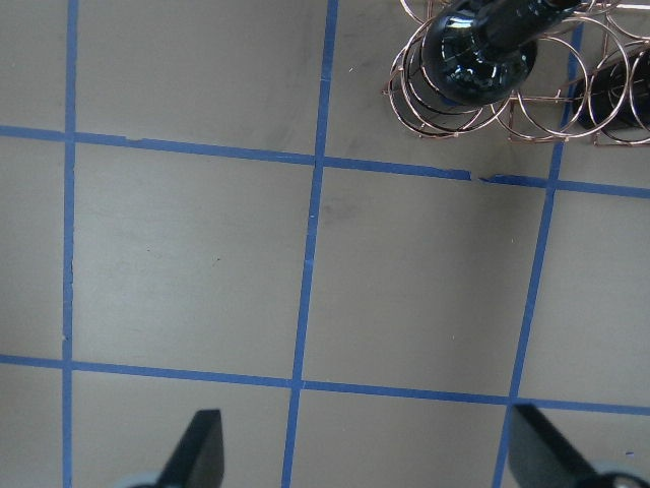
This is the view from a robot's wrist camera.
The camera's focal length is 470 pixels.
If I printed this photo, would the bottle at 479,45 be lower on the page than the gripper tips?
No.
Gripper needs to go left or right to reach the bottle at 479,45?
Right.
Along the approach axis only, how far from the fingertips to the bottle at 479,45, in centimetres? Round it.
Roughly 13 centimetres ahead of the tips.
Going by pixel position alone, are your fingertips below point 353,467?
No.
